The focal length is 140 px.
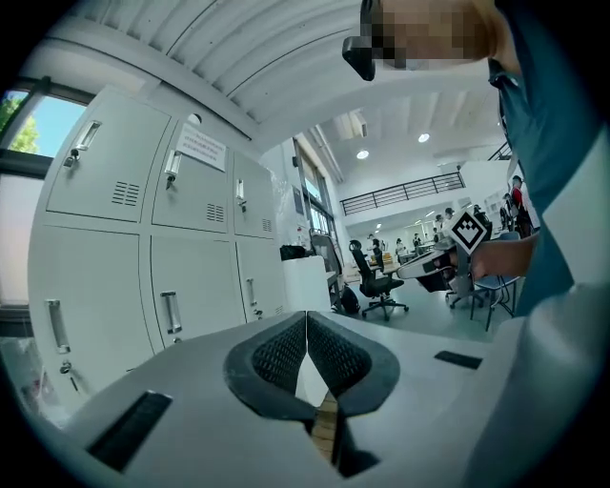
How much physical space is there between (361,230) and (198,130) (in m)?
6.896

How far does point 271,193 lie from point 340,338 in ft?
2.982

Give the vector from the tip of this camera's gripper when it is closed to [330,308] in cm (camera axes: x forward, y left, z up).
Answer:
(113.2, -23.1, -56.8)

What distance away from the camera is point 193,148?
0.420m

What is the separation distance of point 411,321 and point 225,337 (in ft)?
7.395

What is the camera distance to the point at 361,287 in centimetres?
211.4

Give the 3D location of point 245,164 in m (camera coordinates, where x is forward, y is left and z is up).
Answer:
(0.690, 0.318, 0.416)

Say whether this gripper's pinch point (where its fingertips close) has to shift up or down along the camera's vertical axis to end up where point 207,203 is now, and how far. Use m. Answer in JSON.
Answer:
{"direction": "up", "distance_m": 0.193}

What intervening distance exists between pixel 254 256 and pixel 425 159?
8298mm

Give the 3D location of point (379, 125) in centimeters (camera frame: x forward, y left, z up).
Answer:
(452.8, -309.2, 476.1)

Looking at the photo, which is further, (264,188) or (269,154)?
(269,154)

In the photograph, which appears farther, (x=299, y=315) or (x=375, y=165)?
(x=375, y=165)

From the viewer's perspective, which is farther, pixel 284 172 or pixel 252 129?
pixel 284 172

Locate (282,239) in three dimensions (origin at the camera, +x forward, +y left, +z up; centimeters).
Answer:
(104.0, 15.9, 1.1)

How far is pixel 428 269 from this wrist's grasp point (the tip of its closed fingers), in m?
0.262

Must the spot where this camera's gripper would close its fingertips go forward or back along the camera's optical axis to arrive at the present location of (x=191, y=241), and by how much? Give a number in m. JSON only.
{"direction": "forward", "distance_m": 0.277}

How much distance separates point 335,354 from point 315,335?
2.2 cm

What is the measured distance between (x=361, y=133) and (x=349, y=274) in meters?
5.480

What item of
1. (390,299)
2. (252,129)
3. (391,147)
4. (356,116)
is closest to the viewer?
(252,129)

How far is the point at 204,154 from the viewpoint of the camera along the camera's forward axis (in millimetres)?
465

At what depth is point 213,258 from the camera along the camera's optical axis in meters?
0.451

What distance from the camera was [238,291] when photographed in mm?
515

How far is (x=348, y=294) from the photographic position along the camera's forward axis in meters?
2.370

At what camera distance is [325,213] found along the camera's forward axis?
522.1 cm

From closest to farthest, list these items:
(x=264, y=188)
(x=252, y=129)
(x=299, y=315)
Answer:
(x=299, y=315) < (x=264, y=188) < (x=252, y=129)

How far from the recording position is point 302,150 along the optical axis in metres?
4.926

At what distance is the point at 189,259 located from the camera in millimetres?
371
